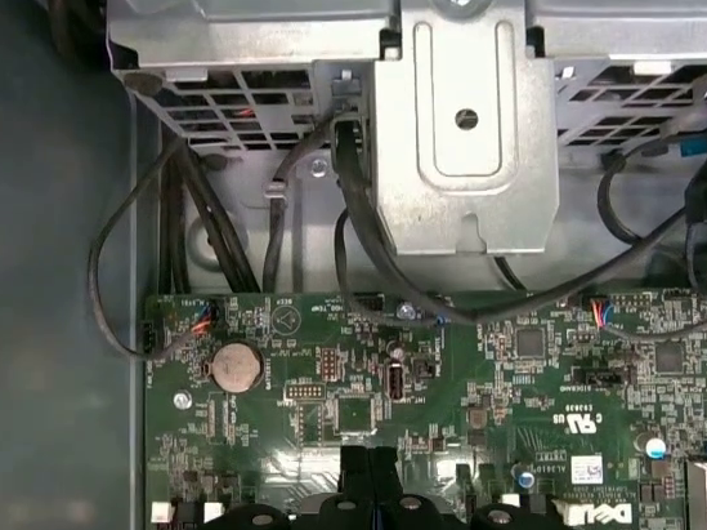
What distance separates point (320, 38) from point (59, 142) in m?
0.088

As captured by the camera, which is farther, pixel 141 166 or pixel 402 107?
pixel 141 166

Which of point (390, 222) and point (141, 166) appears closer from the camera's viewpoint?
point (390, 222)

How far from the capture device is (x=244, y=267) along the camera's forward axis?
0.226 metres

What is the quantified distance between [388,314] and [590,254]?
9.6 centimetres

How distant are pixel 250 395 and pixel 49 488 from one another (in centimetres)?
8.1

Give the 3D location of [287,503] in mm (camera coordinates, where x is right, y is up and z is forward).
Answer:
(-27, -98, 207)

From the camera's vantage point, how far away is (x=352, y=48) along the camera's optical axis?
0.140m

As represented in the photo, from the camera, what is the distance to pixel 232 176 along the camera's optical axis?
0.769 feet

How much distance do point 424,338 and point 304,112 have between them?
10.2cm

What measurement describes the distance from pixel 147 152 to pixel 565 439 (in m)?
0.213

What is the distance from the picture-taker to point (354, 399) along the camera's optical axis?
213mm

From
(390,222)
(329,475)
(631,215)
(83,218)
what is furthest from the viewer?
(631,215)

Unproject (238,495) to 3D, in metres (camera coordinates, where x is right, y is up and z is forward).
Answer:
(-0.047, -0.094, 0.204)

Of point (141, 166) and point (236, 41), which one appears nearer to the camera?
point (236, 41)

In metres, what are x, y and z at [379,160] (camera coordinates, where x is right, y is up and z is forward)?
(0.007, 0.028, 0.136)

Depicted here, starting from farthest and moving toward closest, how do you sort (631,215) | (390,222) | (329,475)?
(631,215)
(329,475)
(390,222)

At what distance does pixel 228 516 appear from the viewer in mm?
105

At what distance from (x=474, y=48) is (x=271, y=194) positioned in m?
0.117

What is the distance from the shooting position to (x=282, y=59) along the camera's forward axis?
5.53 inches

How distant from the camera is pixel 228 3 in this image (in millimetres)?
138

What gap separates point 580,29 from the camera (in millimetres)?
141

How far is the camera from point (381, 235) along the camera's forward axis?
0.479ft
